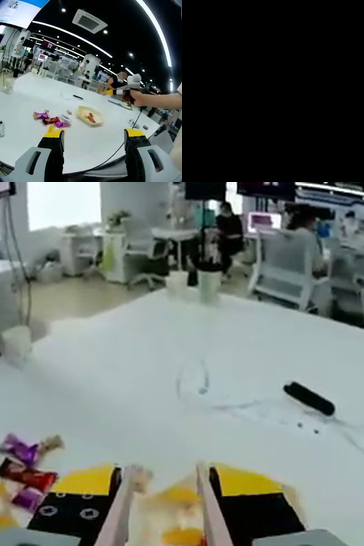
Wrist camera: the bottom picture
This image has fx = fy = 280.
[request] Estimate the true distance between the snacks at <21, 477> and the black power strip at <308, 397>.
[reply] 50.7 centimetres
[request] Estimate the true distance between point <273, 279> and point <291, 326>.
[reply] 122.8 centimetres
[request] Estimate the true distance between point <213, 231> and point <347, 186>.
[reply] 338.0 centimetres
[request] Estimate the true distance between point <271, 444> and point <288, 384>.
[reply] 18.1 centimetres
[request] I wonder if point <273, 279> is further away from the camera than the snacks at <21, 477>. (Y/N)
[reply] Y
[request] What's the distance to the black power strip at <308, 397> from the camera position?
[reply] 49.6 centimetres or so.
